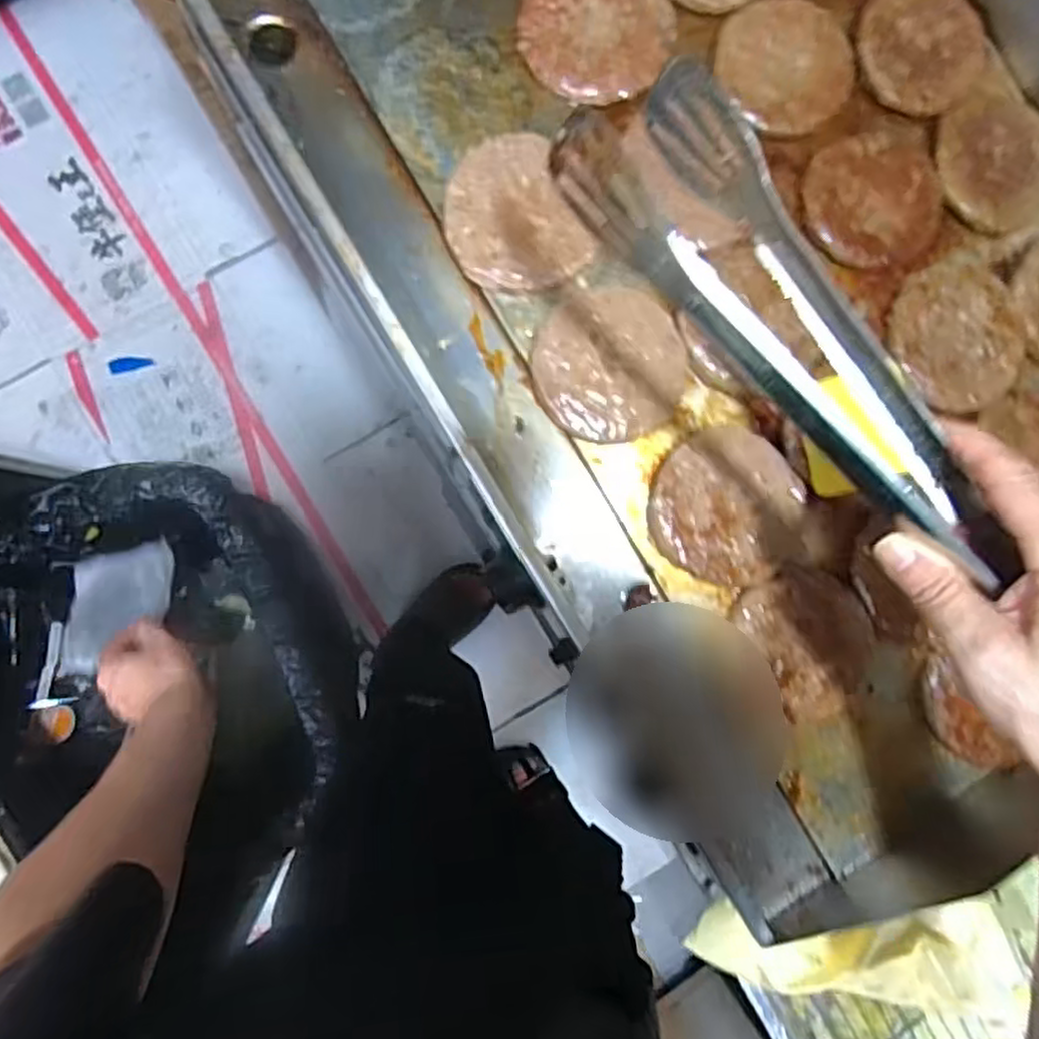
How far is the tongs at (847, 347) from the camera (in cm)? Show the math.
Endpoints: (645, 97), (1009, 586)
True size ~ 25.6 cm
Apparent size = sqrt((1009 - 645)**2 + (586 - 97)**2) = 610 px
Focal length ~ 720 px
Depth = focal length * true size / apparent size = 720 * 25.6 / 610 = 30.2 cm
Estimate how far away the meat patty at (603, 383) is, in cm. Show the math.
Endpoints: (528, 364), (688, 365)
True size ~ 10.4 cm
Apparent size = sqrt((688 - 528)**2 + (365 - 364)**2) = 160 px
Depth = focal length * true size / apparent size = 720 * 10.4 / 160 = 46.8 cm
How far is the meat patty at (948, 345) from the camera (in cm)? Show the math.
Endpoints: (917, 272), (1000, 400)
True size ~ 10.4 cm
Apparent size = sqrt((1000 - 917)**2 + (400 - 272)**2) = 153 px
Depth = focal length * true size / apparent size = 720 * 10.4 / 153 = 48.9 cm
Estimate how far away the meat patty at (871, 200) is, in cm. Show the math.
Endpoints: (800, 200), (943, 200)
True size ~ 9.7 cm
Apparent size = 943 - 800 = 143 px
Depth = focal length * true size / apparent size = 720 * 9.7 / 143 = 48.8 cm
